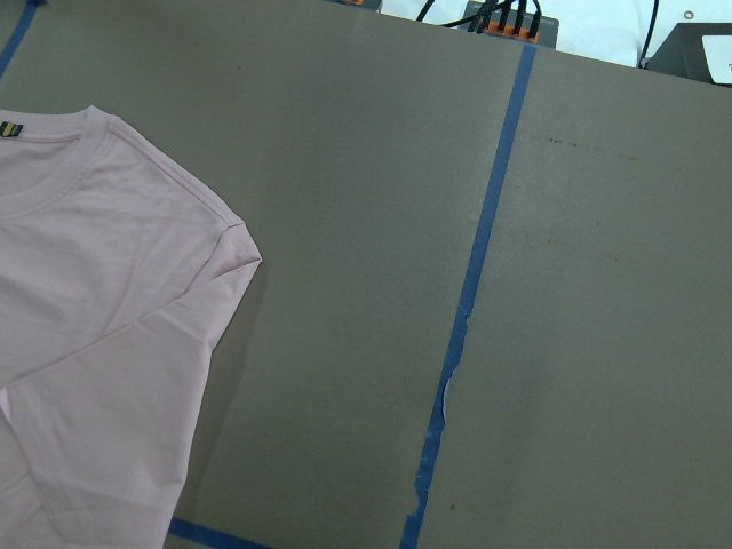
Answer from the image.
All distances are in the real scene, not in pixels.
Operator: How distant is the spot at <356, 472> from the spot at <488, 375>? Roughly is fine.
Robot: about 11 cm
Operator: Along the viewing direction, how far away is the spot at <251, 302>? Roughly is fine.
Robot: about 37 cm
Operator: Estimate the true distance between the spot at <639, 324> and the spot at <175, 300>. Roughly is fine.
Robot: about 32 cm
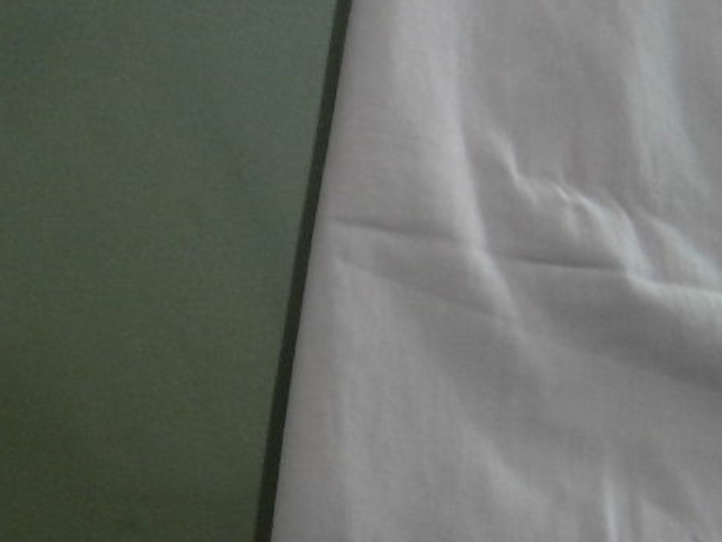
Operator: How distant is the spot at <515, 486> from the spot at <555, 160>? Roughly is fine.
Robot: about 8 cm
Operator: Along the viewing direction, how far away is the spot at <515, 486>? Roughly is fine.
Robot: about 17 cm
Operator: Estimate the true distance between the spot at <139, 259> and the spot at <513, 89>. Roughly is fine.
Robot: about 10 cm
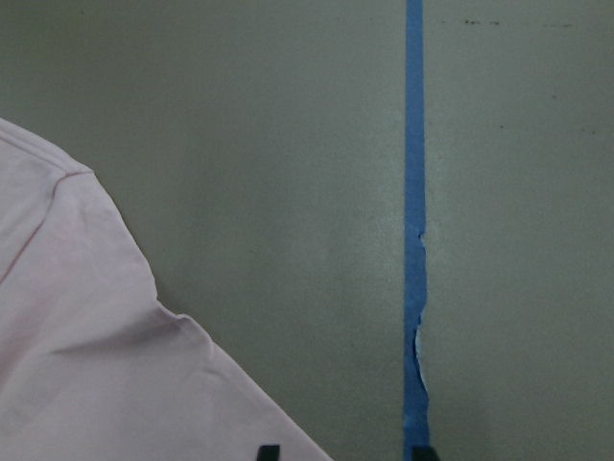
Operator: How distant is the spot at <553, 106> from the spot at <538, 58>? Roughly is fine.
Robot: about 4 cm
Operator: Along the viewing direction, how far away is the spot at <437, 63>? Roughly is fine.
Robot: about 26 cm
Operator: Estimate the true distance between the spot at <493, 79> and the spot at <109, 432>. Roughly is fine.
Robot: about 26 cm
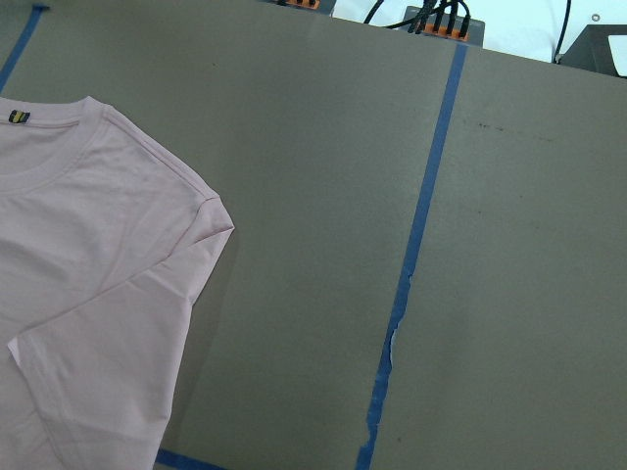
Operator: How distant is the spot at <306, 371> from the spot at <288, 176>? Roughly is fine.
Robot: about 16 cm
Operator: Along the viewing direction, how far away is the spot at <598, 314>? Roughly is fine.
Robot: about 35 cm
Operator: Estimate the true distance between the spot at <475, 265> and the spot at <598, 314>. Roughly is fine.
Robot: about 10 cm
